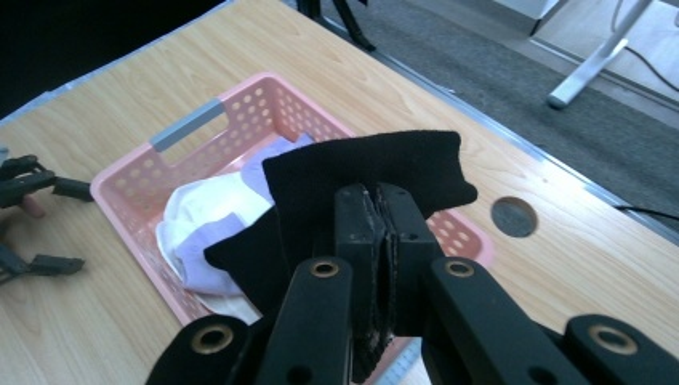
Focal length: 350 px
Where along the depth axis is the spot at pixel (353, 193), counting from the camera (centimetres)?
Its depth is about 11.0cm.
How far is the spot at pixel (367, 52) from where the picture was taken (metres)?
Somewhere near 1.451m.
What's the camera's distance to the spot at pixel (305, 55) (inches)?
Around 20.2in.
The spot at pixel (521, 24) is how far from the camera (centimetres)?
Looks like 146.3cm.
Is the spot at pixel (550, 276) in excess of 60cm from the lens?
No.
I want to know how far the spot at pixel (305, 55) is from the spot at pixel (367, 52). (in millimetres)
Estimated: 1029mm.
